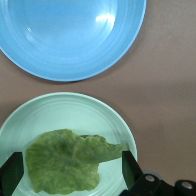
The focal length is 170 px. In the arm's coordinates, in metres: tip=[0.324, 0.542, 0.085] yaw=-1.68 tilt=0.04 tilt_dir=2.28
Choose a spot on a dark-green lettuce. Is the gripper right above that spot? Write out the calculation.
Dark-green lettuce: pixel (64, 161)
Where the gripper would land: (77, 125)
Offset right in the picture ≈ -0.021 m
Offset up in the picture ≈ -0.052 m
Picture right, in the arm's axes = (cos(yaw), sin(yaw)) = (cos(-1.68), sin(-1.68)) = (-0.109, -0.994)
Picture up, in the arm's axes = (-sin(yaw), cos(yaw)) = (0.994, -0.109)
Move = offset right × picture right + offset up × picture up = -0.021 × (-0.109, -0.994) + (-0.052) × (0.994, -0.109) = (-0.049, 0.027) m
Goal = tip + move = (0.324, 0.542) + (-0.049, 0.027) = (0.275, 0.569) m
Distance to move = √((-0.049)² + 0.027²) = 0.056 m
Lined up (within 0.02 m)? 0.056 ≥ 0.02, so no
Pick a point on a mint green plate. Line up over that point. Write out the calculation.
Mint green plate: pixel (67, 107)
Where the gripper would land: (77, 125)
Offset right in the picture ≈ -0.014 m
Offset up in the picture ≈ 0.027 m
Picture right, in the arm's axes = (cos(yaw), sin(yaw)) = (cos(-1.68), sin(-1.68)) = (-0.109, -0.994)
Picture up, in the arm's axes = (-sin(yaw), cos(yaw)) = (0.994, -0.109)
Move = offset right × picture right + offset up × picture up = -0.014 × (-0.109, -0.994) + 0.027 × (0.994, -0.109) = (0.028, 0.011) m
Goal = tip + move = (0.324, 0.542) + (0.028, 0.011) = (0.352, 0.553) m
Distance to move = √(0.028² + 0.011²) = 0.030 m
Lined up before the move (within 0.02 m)? 0.030 ≥ 0.02, so no
